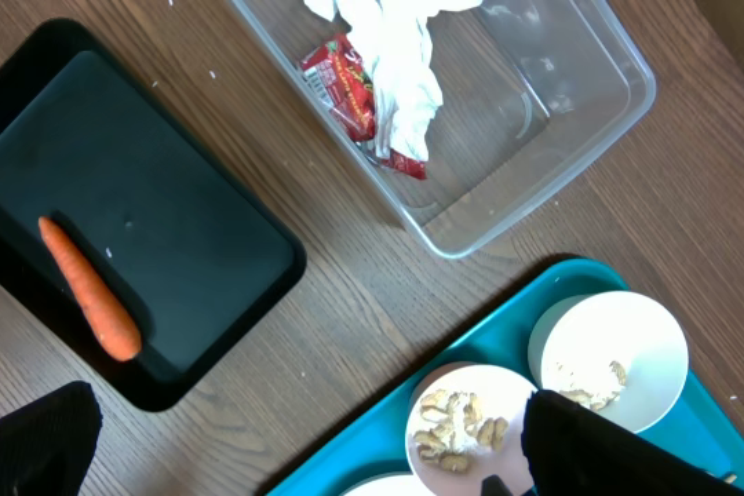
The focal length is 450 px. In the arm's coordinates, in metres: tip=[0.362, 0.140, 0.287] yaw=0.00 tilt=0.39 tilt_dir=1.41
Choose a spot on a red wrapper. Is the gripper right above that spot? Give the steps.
Red wrapper: at (336, 77)
Going straight down, the gripper lands at: (289, 264)
Error right in the picture ≈ 0.035 m
Error up in the picture ≈ 0.150 m
Picture right, in the arm's axes = (cos(yaw), sin(yaw)) = (cos(0.00), sin(0.00)) = (1.000, 0.000)
Picture up, in the arm's axes = (-sin(yaw), cos(yaw)) = (0.000, 1.000)
Move = error right · picture right + error up · picture up = 0.035 · (1.000, 0.000) + 0.150 · (0.000, 1.000) = (0.035, 0.150) m
Target = tip + move = (0.362, 0.140) + (0.035, 0.150) = (0.397, 0.290) m
Length of the move = √(0.035² + 0.150²) = 0.154 m
Lined up (within 0.02 m)? 0.154 ≥ 0.02, so no
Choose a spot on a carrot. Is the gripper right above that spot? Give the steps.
Carrot: at (110, 321)
Going straight down, the gripper lands at: (289, 264)
Error right in the picture ≈ -0.145 m
Error up in the picture ≈ -0.046 m
Picture right, in the arm's axes = (cos(yaw), sin(yaw)) = (cos(0.00), sin(0.00)) = (1.000, 0.000)
Picture up, in the arm's axes = (-sin(yaw), cos(yaw)) = (0.000, 1.000)
Move = error right · picture right + error up · picture up = -0.145 · (1.000, 0.000) + (-0.046) · (0.000, 1.000) = (-0.145, -0.046) m
Target = tip + move = (0.362, 0.140) + (-0.145, -0.046) = (0.217, 0.094) m
Length of the move = √((-0.145)² + (-0.046)²) = 0.152 m
Lined up (within 0.02 m)? 0.152 ≥ 0.02, so no
